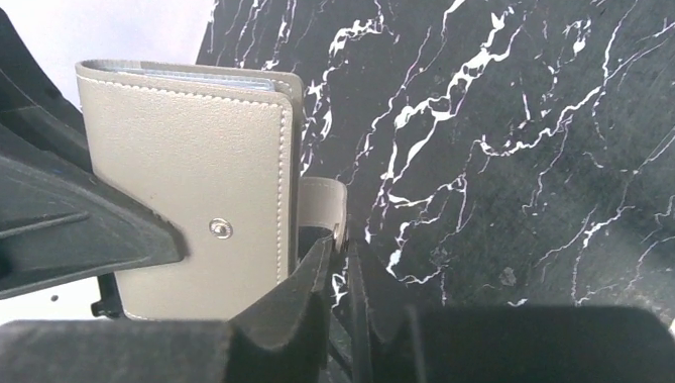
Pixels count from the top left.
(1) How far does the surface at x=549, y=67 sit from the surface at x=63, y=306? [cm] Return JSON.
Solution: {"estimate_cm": 43.5}
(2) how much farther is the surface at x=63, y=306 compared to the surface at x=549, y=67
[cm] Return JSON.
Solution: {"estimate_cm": 12.8}
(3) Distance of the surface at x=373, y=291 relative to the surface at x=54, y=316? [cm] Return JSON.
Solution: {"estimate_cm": 40.2}
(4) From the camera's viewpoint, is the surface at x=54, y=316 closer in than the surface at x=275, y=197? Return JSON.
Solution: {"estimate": false}
